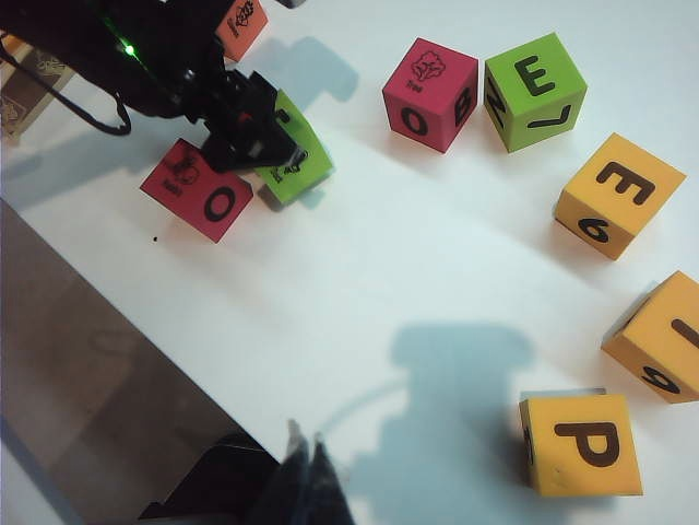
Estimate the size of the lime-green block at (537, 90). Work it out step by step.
Real size ≈ 6.9 cm
Edges: (487, 111), (579, 73)
Size in pixels = sqrt((579 - 487)^2 + (111 - 73)^2) = 100 px
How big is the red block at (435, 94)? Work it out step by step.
Real size ≈ 6.9 cm
Edges: (392, 75), (471, 111)
Size in pixels = sqrt((471 - 392)^2 + (111 - 75)^2) = 87 px
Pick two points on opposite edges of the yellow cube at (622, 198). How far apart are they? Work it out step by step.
Real size ≈ 5.0 cm
Edges: (583, 165), (648, 220)
Size in pixels = sqrt((648 - 583)^2 + (220 - 165)^2) = 85 px
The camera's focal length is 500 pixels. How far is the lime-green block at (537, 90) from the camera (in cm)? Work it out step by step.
Depth = focal length * real size / size in pixels = 500 * 6.9 / 100 = 34.5 cm
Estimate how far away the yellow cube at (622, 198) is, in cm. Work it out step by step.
Depth = focal length * real size / size in pixels = 500 * 5.0 / 85 = 29.4 cm
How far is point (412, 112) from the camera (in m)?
0.362
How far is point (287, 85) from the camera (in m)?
0.443
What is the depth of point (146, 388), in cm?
118.6
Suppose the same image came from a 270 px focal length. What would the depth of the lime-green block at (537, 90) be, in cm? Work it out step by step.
Depth = focal length * real size / size in pixels = 270 * 6.9 / 100 = 18.6 cm
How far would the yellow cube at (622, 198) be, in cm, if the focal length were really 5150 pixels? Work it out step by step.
Depth = focal length * real size / size in pixels = 5150 * 5.0 / 85 = 302.9 cm
